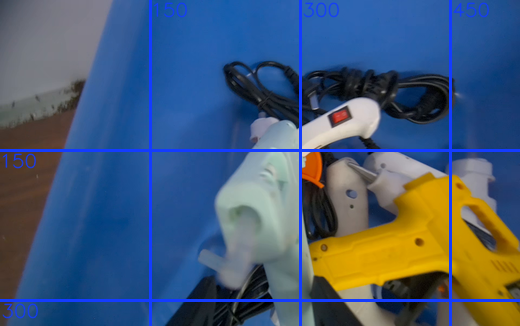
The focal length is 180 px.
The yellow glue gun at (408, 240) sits 98 mm from the gripper's fingertips.
